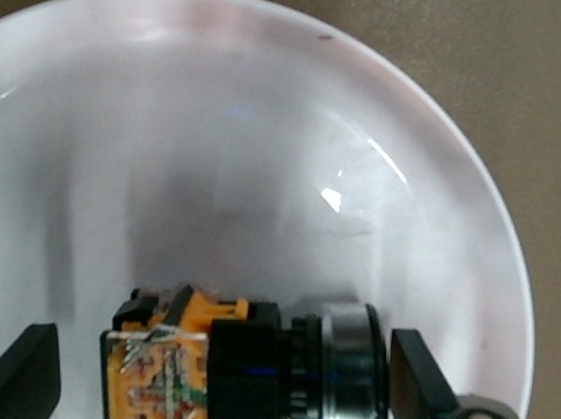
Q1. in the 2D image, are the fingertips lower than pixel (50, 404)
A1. No.

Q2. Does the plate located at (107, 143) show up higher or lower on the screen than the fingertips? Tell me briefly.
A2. In the photo, the plate located at (107, 143) appears higher than the fingertips.

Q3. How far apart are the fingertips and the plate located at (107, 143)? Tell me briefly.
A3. The straight-line distance between the gripper tips and the plate located at (107, 143) is 6.8 centimetres.

